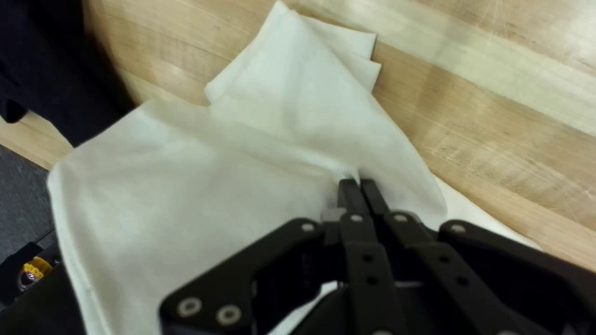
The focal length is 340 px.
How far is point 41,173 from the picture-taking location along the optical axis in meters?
2.498

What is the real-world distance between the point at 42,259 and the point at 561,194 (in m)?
2.721

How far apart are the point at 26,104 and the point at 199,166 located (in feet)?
0.729

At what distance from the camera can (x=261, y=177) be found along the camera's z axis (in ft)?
0.602

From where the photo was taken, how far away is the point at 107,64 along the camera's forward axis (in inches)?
11.17

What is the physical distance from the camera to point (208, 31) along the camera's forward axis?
23.3 cm

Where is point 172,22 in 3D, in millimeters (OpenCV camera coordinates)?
(-88, -102, 239)

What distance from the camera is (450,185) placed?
23.5cm

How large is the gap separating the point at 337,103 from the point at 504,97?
0.093m

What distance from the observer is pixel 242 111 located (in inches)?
8.50

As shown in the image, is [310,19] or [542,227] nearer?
[310,19]

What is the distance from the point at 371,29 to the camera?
0.195 metres

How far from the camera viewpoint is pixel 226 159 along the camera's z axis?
19.1 cm

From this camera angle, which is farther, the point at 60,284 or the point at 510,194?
the point at 60,284

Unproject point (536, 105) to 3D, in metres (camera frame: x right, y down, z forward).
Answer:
(0.130, -0.034, 0.187)

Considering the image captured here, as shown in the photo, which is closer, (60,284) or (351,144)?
(351,144)

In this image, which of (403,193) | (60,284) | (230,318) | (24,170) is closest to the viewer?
(230,318)

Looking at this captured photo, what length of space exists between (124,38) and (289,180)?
0.611 feet

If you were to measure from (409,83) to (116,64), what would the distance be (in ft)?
0.760

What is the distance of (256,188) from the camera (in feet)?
0.593

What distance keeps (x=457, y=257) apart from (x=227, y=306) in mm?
65

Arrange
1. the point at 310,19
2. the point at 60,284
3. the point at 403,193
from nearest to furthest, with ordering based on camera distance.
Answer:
the point at 403,193 → the point at 310,19 → the point at 60,284

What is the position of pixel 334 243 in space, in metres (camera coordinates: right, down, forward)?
(0.013, 0.027, 0.120)
